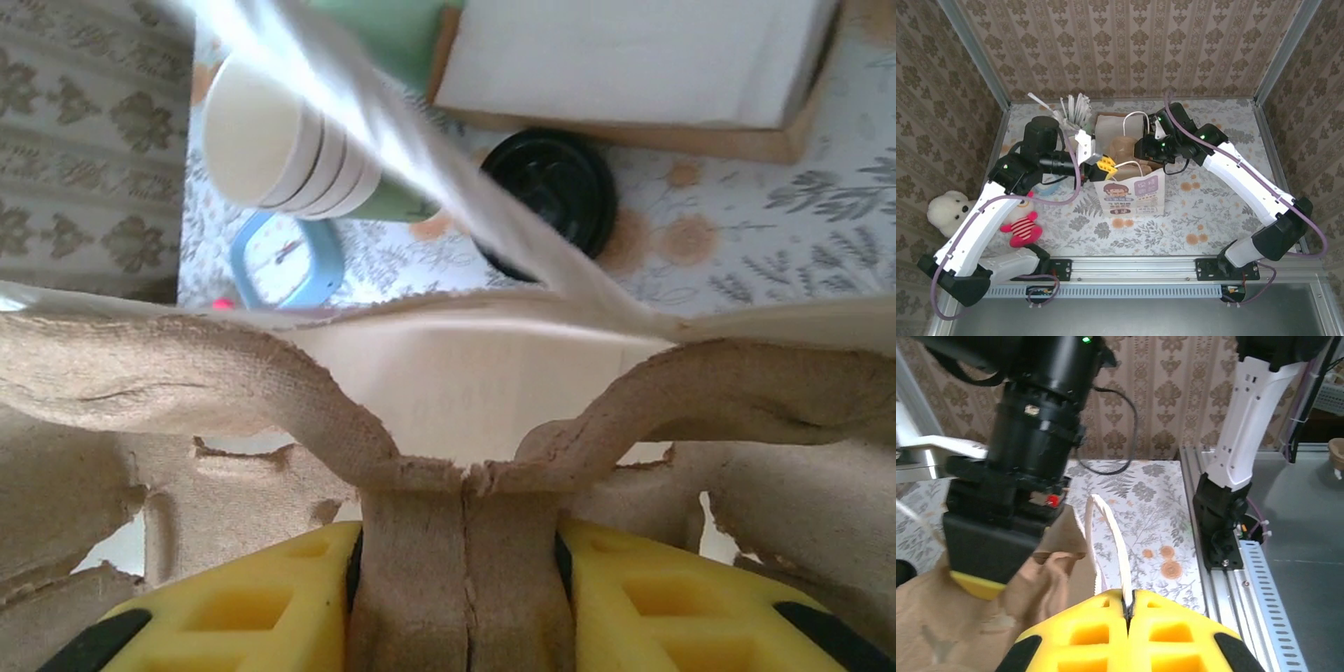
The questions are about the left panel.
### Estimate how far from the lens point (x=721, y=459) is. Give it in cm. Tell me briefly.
Measured from the camera, point (x=721, y=459) is 9.5cm away.

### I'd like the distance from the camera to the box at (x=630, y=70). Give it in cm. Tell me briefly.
Looking through the camera, the box at (x=630, y=70) is about 27.8cm away.

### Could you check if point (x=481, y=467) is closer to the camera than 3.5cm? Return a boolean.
false

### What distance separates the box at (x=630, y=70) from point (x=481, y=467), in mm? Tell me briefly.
The segment joining the box at (x=630, y=70) and point (x=481, y=467) has a length of 273mm.

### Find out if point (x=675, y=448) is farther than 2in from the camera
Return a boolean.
true

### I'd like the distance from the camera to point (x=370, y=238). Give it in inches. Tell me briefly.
Point (x=370, y=238) lies at roughly 17.8in from the camera.

